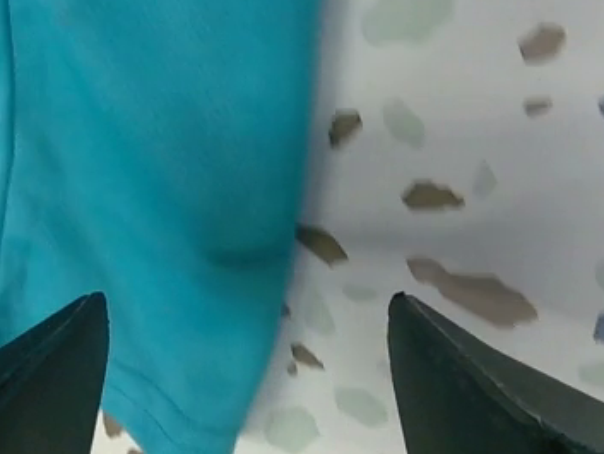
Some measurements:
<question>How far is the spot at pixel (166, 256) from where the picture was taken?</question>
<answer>17.5 cm.</answer>
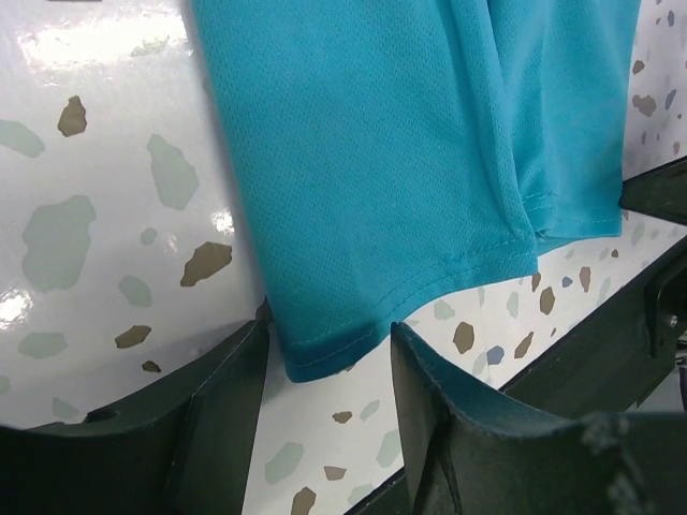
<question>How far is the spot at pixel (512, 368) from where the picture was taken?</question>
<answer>24.7 cm.</answer>
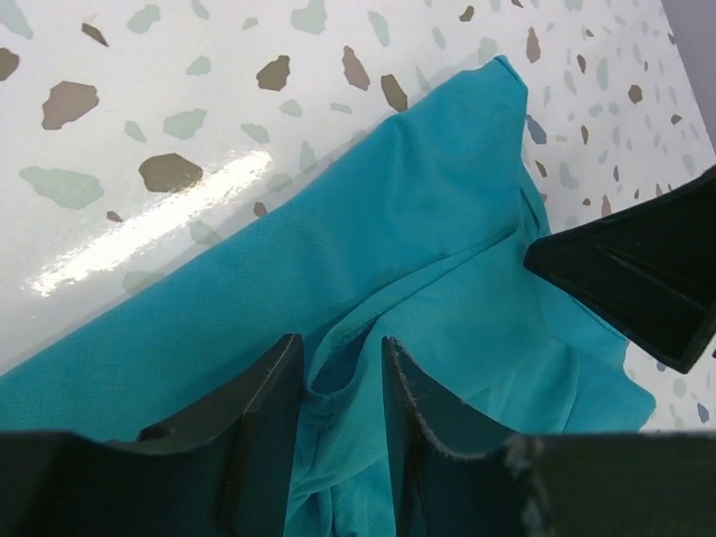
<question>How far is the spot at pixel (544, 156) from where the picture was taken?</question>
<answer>26.6 cm.</answer>
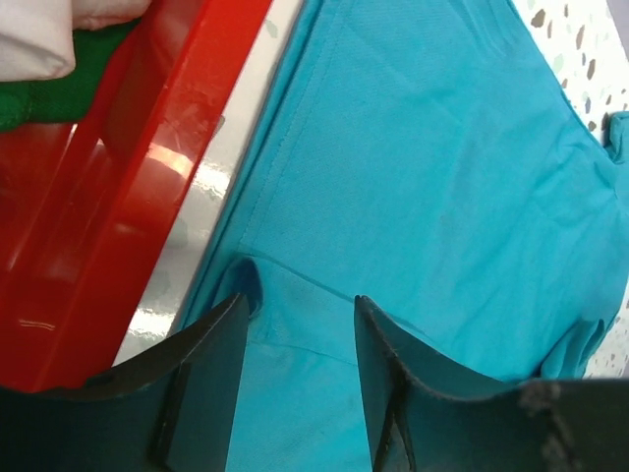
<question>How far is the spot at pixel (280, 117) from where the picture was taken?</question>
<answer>17.9 cm.</answer>
